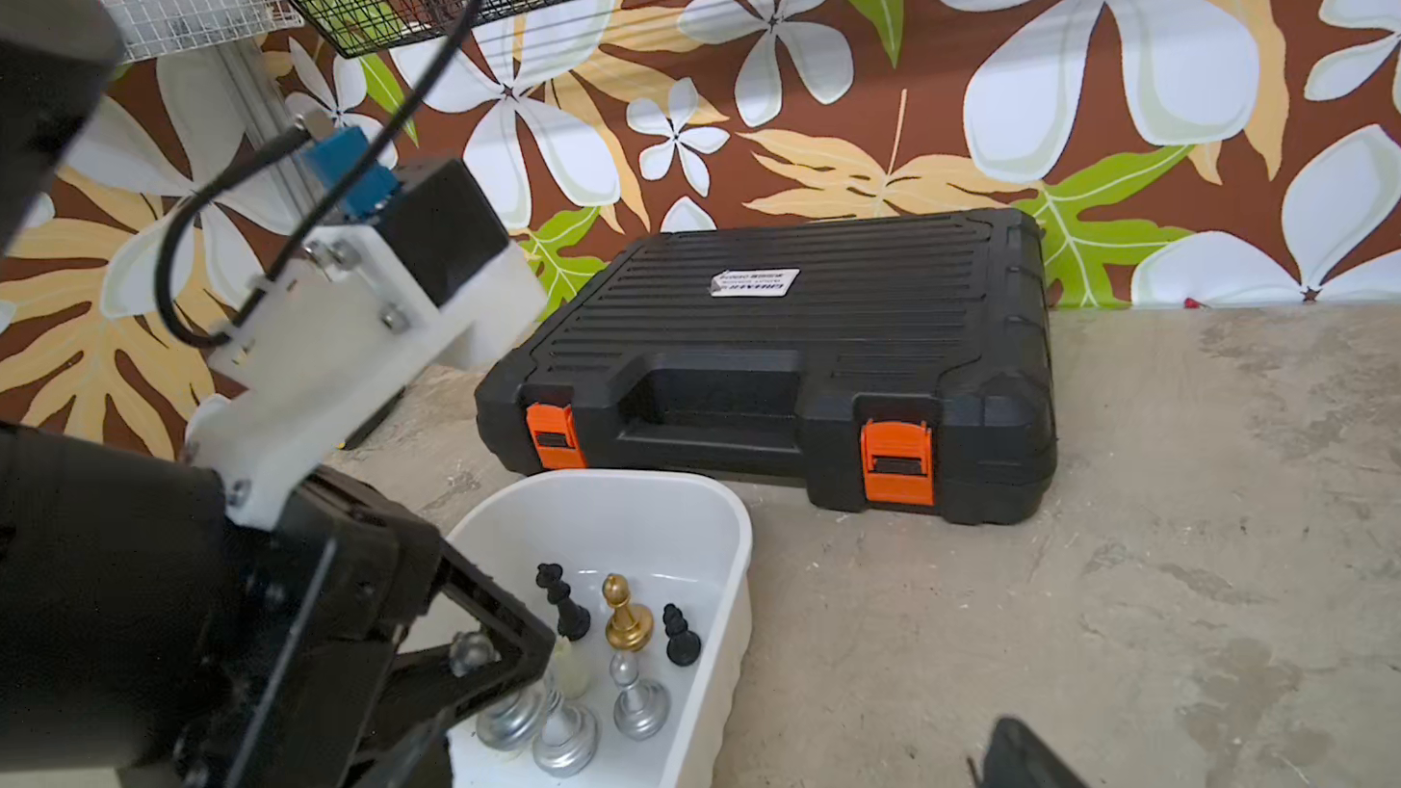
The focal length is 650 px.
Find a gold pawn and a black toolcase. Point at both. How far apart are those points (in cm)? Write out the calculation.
Gold pawn: pixel (630, 627), depth ≈ 33.2 cm
Black toolcase: pixel (861, 379), depth ≈ 35.4 cm
Offset in the image plane ≈ 17.1 cm
Depth offset = 35.4 - 33.2 = 2.2 cm
Distance = sqrt(offset in the image plane^2 + depth offset^2) = sqrt(17.1^2 + 2.2^2) = 17.2 cm
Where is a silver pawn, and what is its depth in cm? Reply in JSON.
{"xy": [642, 708], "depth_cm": 29.7}
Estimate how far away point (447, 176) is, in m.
0.163
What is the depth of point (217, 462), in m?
0.140
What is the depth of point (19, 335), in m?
0.560
